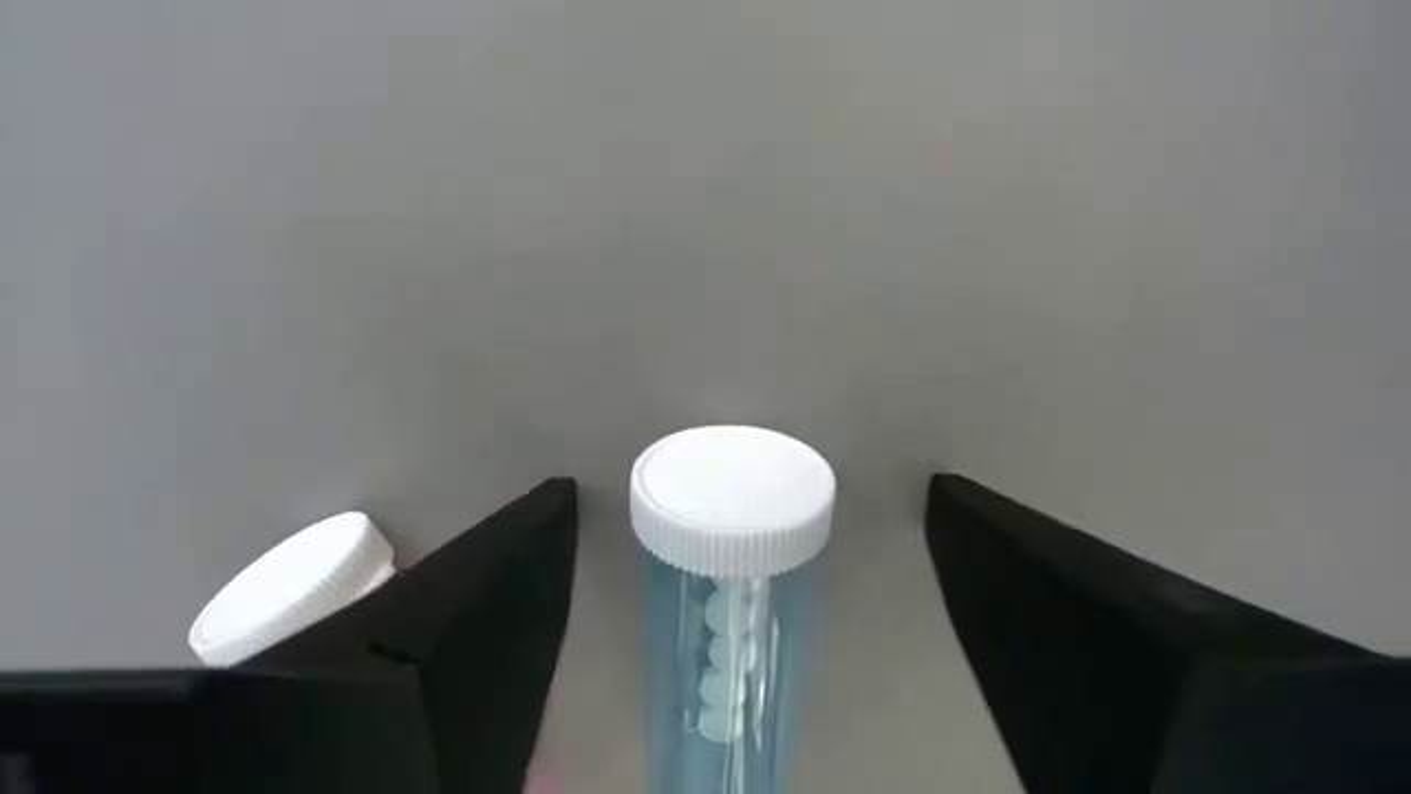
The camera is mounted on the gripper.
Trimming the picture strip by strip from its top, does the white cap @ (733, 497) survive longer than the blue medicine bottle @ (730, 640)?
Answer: no
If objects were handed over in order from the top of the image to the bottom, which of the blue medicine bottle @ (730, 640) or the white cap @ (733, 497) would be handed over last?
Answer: the blue medicine bottle
